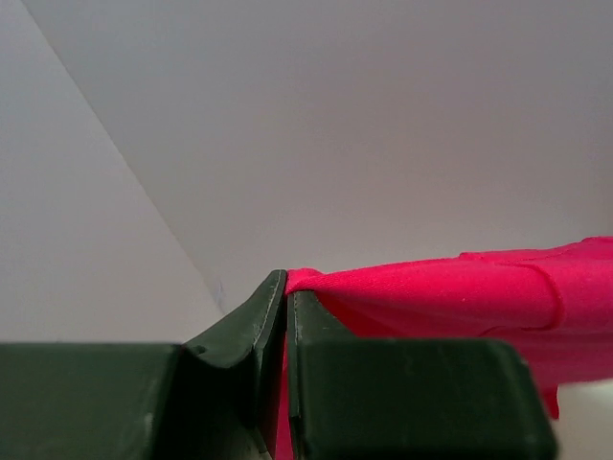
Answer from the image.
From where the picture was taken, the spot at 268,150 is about 56 centimeters away.
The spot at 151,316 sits 59 centimeters from the camera.
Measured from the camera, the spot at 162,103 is 55 centimeters away.
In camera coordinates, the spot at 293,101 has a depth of 52 centimeters.
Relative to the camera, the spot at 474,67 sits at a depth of 46 centimeters.
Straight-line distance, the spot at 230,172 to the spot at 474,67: 37 centimeters.
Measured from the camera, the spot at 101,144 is 57 centimeters away.
